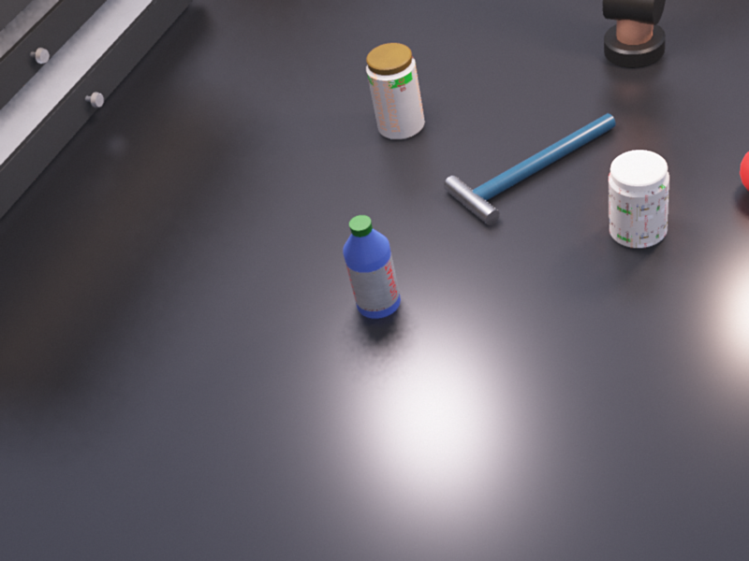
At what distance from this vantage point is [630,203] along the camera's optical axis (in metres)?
1.515

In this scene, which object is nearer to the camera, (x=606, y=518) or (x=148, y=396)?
(x=606, y=518)

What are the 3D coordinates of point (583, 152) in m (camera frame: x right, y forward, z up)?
(0.336, 1.747, 0.205)

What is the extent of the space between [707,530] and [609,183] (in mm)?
512

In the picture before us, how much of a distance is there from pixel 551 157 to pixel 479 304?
0.314 meters

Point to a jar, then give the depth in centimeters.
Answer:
[638, 199], 150.6 centimeters

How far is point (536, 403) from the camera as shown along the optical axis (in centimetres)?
141.4

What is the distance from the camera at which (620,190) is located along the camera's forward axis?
4.971 feet

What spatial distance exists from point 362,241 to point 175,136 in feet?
2.043

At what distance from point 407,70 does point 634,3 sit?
1.304 feet

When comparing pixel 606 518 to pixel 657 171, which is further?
pixel 657 171

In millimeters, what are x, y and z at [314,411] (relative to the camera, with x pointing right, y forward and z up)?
(-81, 1464, -177)

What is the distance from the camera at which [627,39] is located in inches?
73.48

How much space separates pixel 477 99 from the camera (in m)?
1.891

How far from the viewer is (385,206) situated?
173.4cm

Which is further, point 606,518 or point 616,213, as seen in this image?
point 616,213

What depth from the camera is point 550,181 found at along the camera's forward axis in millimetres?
1711

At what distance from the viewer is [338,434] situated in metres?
1.431
